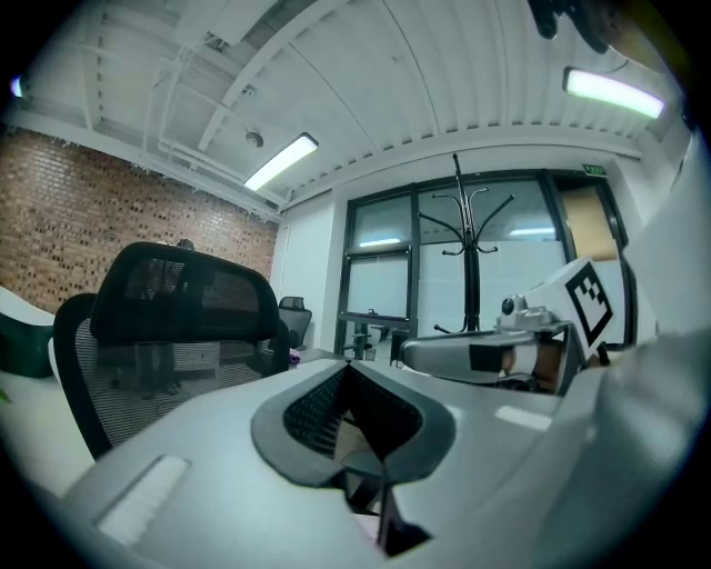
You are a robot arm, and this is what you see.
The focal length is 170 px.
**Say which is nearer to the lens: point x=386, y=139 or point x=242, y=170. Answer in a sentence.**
Point x=386, y=139 and point x=242, y=170 differ in depth, and the closer of them is point x=386, y=139.

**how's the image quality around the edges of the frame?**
dark corners with fisheye distortion

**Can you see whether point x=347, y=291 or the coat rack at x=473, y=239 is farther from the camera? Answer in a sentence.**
Given point x=347, y=291 and the coat rack at x=473, y=239, the farther one from the lens is point x=347, y=291.

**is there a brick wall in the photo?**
yes, there's a brick wall on the left side.

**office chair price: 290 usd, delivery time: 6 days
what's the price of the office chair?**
the office chair costs 290 usd.

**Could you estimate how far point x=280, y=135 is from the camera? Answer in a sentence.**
The distance between the lens and point x=280, y=135 is 1.48m.

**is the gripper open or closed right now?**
fingertips look closed together

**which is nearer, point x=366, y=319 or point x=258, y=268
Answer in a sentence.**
Looking at point x=366, y=319 and point x=258, y=268, the camera sits closer to point x=366, y=319.

